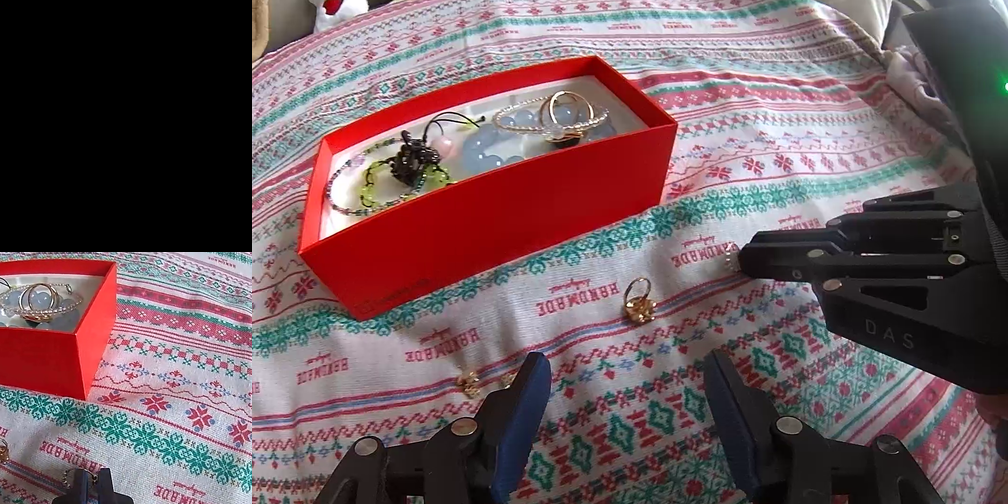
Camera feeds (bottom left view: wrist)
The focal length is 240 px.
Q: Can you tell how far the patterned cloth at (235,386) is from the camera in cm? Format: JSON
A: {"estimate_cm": 16.2}
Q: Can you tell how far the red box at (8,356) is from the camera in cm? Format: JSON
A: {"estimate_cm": 13.3}
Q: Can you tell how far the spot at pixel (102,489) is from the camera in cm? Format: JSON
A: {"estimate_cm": 9.5}
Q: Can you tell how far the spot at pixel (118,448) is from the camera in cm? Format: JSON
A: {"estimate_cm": 12.9}
